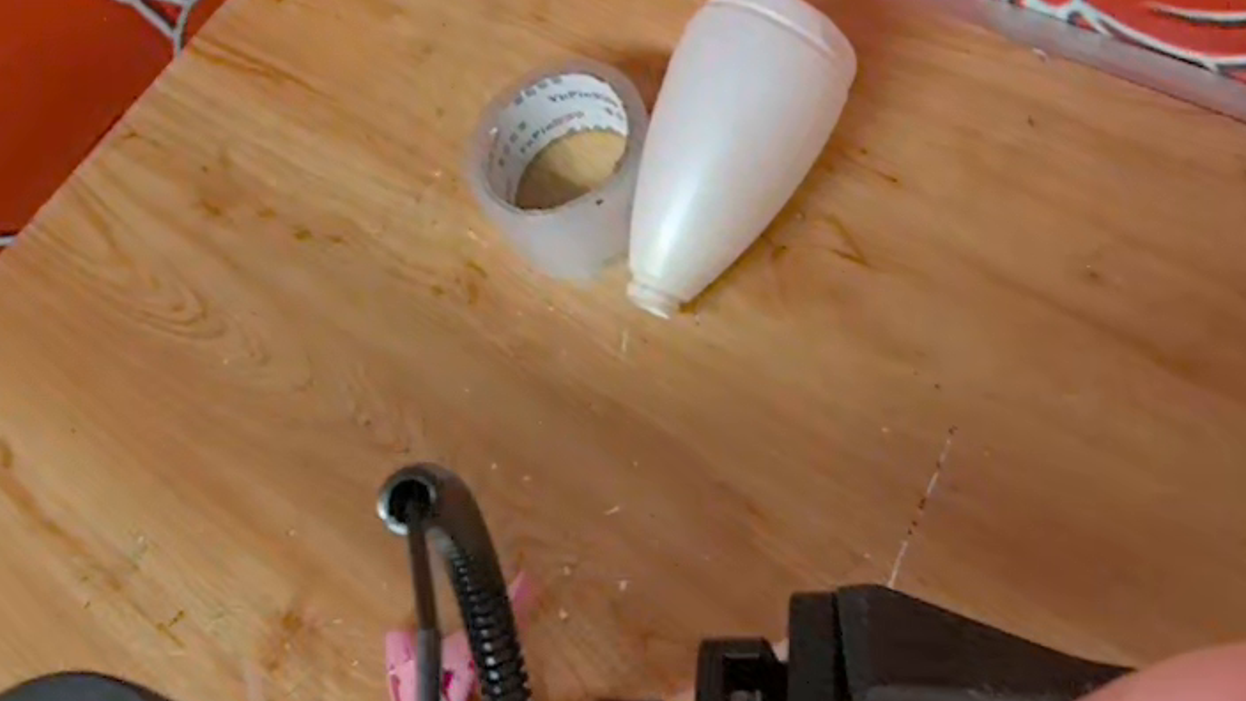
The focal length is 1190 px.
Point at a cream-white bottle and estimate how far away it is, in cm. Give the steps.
Pixel: (740, 117)
Opposite edges: (651, 118), (796, 190)
Span in the image = sqrt((796 - 651)^2 + (190 - 118)^2) = 162 px
Real span: about 7.2 cm
Distance = focal length * real span / span in the image = 1190 * 7.2 / 162 = 52.9 cm
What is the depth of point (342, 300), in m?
0.627
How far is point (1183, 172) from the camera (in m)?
0.535
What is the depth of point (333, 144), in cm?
68.0
